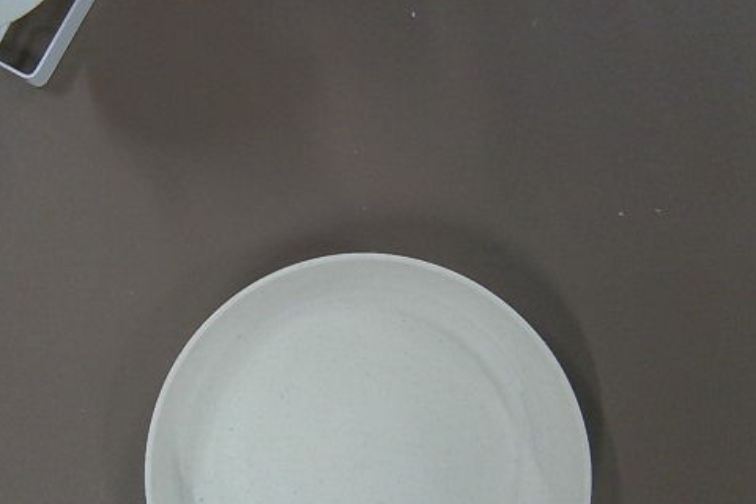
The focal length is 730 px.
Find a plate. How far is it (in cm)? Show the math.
Location: (369, 462)
Endpoints: (147, 450), (588, 450)
Apparent size = 588 - 147 = 441 px
True size: about 20.1 cm
Depth = focal length * true size / apparent size = 730 * 20.1 / 441 = 33.3 cm
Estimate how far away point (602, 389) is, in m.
0.358
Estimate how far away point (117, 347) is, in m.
0.365
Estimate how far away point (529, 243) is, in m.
0.362
